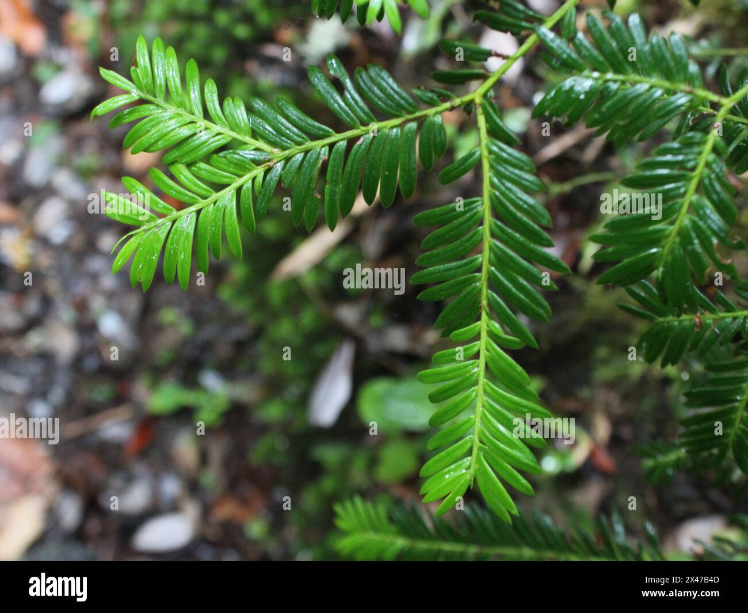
Relative to the camera, is the small stone at pixel (164, 533) nearer than the slender stem at pixel (485, 281)? Answer: Nope.
Distance of the slender stem at pixel (485, 281) relative to the fern-like frond at pixel (487, 321) (centimetres)? Digits only. Answer: 1.0
Does the fern-like frond at pixel (487, 321) lie farther from the camera than the spot at pixel (31, 107)? Answer: Nope.
I'd like the distance from the camera to the spot at pixel (39, 178). (Unit: centimetres) Digits only. Answer: 46.4
camera to the spot at pixel (539, 357) distance pls
(Unit: centimetres) Digits only. Answer: 35.3
Find the distance between the small stone at pixel (164, 533) and the spot at pixel (428, 343). (Unit: centimetres) Digits only. Answer: 18.0
Taking depth into account, what's the distance between the spot at pixel (31, 107) and the spot at pixel (539, 357) (centimetres)? Digits only. Answer: 33.8
How far is the spot at pixel (428, 343) from where the picture was taken (centimetres)? Digits only. Answer: 36.8
